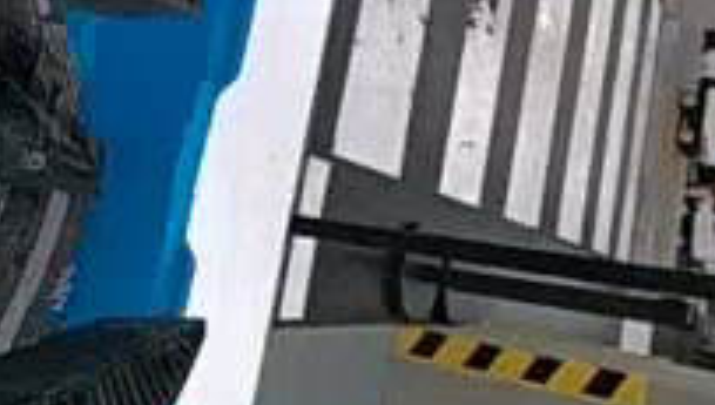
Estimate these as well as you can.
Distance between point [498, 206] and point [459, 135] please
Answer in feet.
1.8 feet
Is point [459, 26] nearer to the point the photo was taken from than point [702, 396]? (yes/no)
no
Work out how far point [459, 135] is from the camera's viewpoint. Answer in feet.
9.0 feet
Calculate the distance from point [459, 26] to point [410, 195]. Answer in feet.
2.1 feet
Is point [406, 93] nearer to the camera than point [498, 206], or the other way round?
point [406, 93]
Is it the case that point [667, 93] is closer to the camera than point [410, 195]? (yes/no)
no
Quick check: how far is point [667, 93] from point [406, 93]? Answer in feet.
16.8 feet
